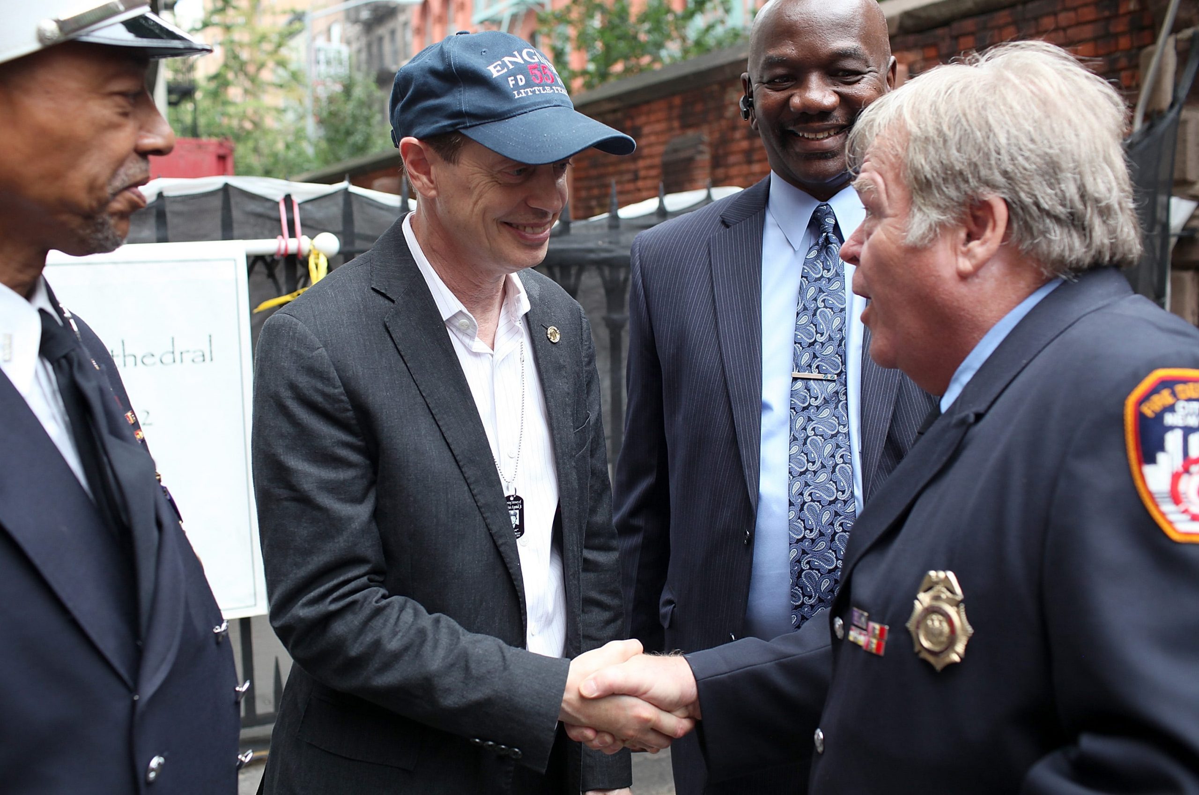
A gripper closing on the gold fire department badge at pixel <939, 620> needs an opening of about 0.04 m.
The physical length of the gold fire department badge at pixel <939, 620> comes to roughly 0.07 m.
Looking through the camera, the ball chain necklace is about 1.36 m away.
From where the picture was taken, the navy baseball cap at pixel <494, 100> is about 1.30 m away.
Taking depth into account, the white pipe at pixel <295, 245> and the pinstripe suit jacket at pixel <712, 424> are 0.90 m apart.
